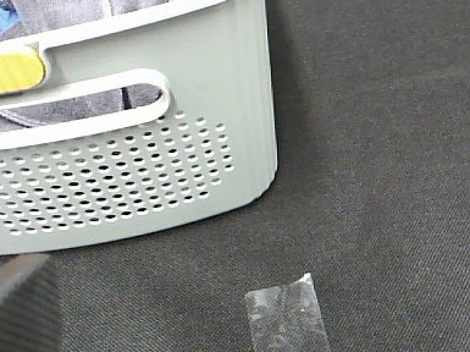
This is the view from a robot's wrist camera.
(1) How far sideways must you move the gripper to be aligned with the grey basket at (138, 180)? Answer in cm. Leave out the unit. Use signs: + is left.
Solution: +8.4
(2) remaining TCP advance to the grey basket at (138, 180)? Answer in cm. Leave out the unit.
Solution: 23.3
